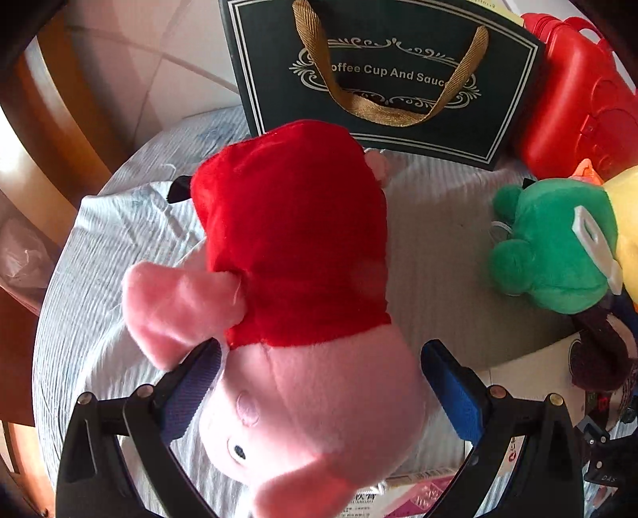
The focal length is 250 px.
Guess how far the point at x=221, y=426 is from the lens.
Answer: 80 millimeters
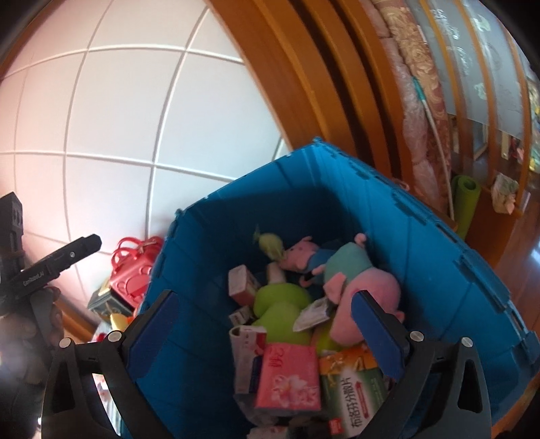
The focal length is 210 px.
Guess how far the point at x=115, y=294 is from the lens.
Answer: 679 millimeters
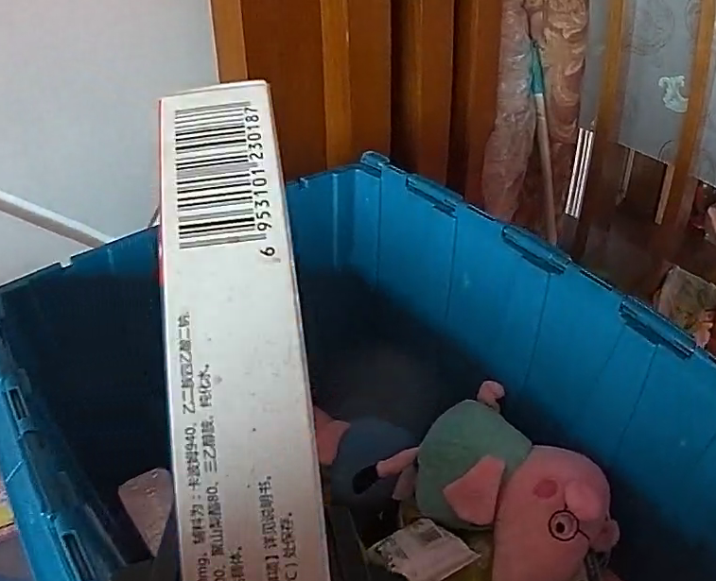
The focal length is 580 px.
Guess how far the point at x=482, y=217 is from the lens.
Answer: 482 millimeters
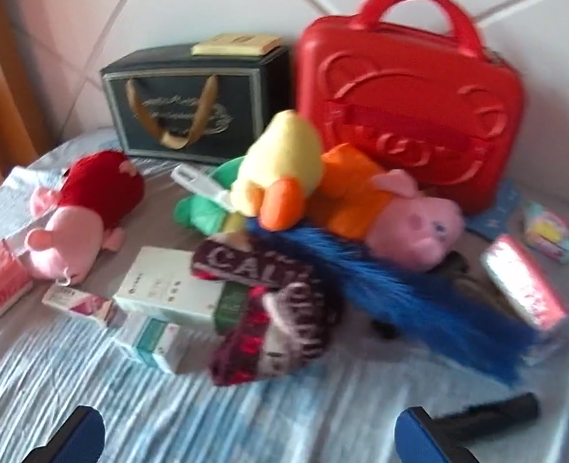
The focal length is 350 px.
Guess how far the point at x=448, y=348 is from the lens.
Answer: 285 millimeters
